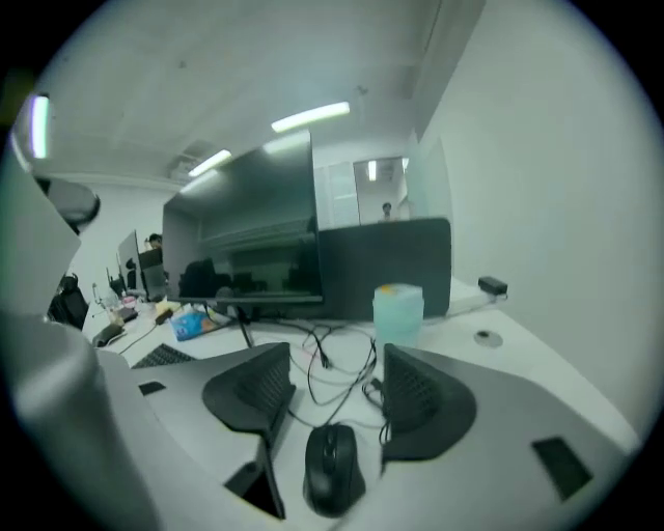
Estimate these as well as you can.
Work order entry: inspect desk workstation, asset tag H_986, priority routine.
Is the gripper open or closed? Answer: The gripper is open.
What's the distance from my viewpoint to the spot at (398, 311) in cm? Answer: The depth is 24 centimeters.
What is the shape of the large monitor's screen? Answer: Rectangular
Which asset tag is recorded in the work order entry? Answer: The recorded asset tag is H_986.
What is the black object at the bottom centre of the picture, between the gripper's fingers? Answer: It is a computer mouse.
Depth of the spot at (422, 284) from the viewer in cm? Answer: Approximately 38 centimeters.
